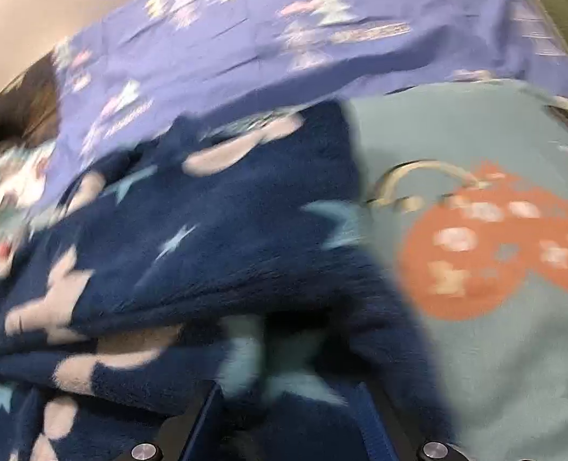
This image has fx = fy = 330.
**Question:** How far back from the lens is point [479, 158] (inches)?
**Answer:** 8.8

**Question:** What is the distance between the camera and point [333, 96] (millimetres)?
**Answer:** 569

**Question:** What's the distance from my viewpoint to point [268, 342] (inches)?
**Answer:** 4.9

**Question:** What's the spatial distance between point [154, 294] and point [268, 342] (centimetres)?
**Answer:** 5.3

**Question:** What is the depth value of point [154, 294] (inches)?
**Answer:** 5.2

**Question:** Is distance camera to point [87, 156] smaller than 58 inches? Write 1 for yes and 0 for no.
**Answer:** 1

